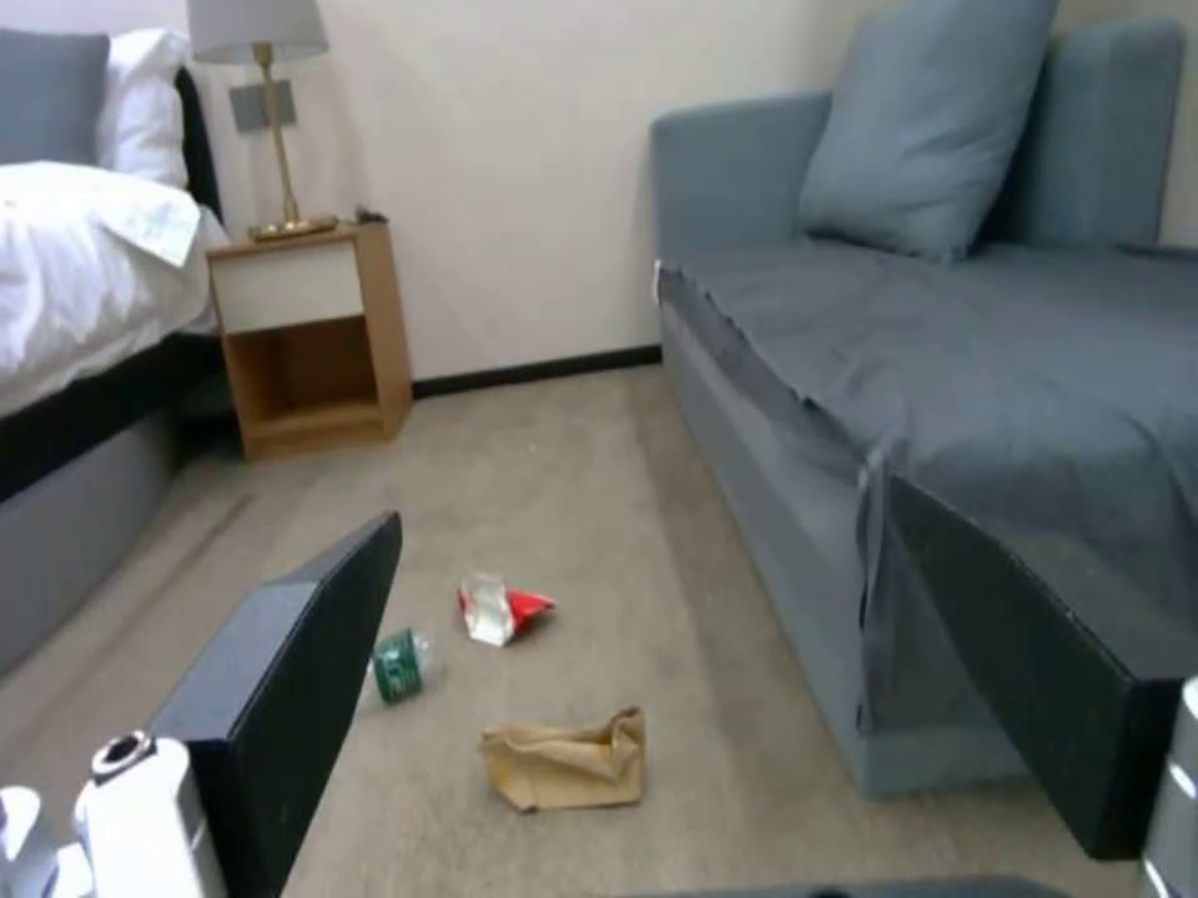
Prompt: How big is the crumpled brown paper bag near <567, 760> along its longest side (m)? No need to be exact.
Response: 0.18

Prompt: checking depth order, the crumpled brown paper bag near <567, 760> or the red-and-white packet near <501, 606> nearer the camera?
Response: crumpled brown paper bag

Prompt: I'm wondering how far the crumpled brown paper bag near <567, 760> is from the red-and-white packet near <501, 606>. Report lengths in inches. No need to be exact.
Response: 11

